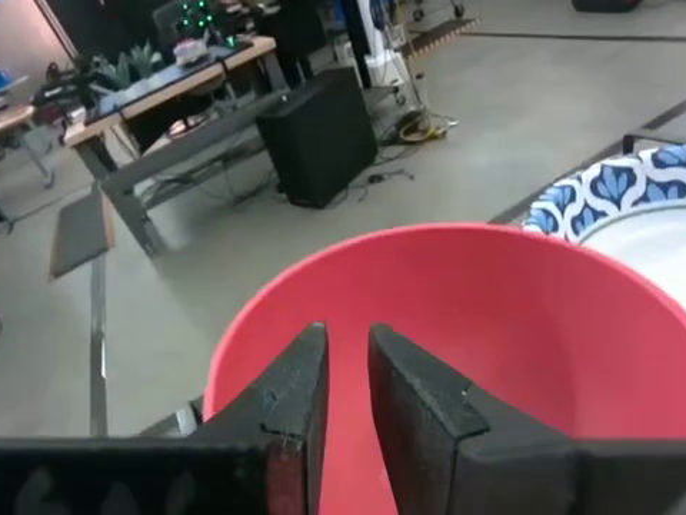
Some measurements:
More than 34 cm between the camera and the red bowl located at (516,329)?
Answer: No.
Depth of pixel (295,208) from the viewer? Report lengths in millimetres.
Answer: Approx. 2579 mm.
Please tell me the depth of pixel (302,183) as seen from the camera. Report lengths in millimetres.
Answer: Approx. 2430 mm.
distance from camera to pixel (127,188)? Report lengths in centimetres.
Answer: Approx. 245.3 cm.
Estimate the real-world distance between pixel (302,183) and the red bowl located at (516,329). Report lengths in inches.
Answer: Approx. 89.8 in.
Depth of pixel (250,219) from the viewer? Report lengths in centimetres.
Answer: Approx. 262.0 cm.
